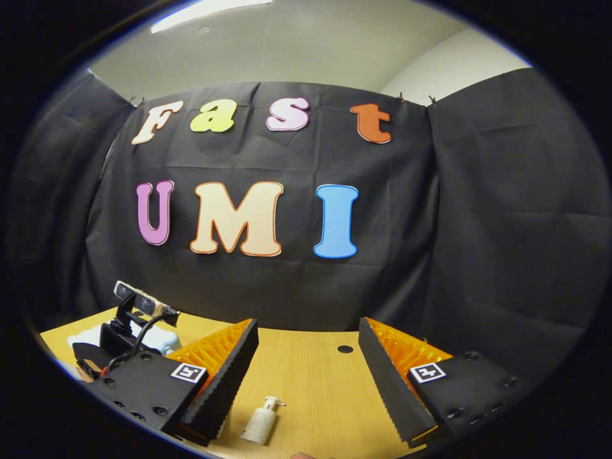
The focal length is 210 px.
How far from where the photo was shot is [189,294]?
0.71 meters

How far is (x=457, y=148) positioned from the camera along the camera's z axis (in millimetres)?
636

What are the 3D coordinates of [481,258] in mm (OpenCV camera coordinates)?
(626, 110, 512)

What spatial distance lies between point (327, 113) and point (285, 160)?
0.35m

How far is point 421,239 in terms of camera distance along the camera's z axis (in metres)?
0.75

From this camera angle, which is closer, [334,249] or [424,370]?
[424,370]

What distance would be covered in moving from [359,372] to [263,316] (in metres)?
0.44

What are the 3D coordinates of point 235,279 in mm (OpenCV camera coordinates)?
(-271, 215, 723)

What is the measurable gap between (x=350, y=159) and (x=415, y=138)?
0.39m

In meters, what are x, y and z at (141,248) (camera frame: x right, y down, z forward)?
(-0.750, 0.091, 0.693)

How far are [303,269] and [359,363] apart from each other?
42.9cm

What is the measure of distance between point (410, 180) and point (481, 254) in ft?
1.50

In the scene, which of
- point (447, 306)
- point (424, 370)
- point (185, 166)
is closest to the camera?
point (424, 370)

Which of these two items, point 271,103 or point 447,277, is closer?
point 447,277

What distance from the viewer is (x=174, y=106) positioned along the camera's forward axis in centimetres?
74.5

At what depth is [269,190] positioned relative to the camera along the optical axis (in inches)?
29.65

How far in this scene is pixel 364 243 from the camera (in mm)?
746

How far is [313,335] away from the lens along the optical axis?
0.69 meters

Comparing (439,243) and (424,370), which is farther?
(439,243)

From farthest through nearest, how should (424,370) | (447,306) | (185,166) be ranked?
(185,166) → (447,306) → (424,370)

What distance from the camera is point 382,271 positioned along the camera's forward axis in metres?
0.73

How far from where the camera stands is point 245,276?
725 mm

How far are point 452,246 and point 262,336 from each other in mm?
846
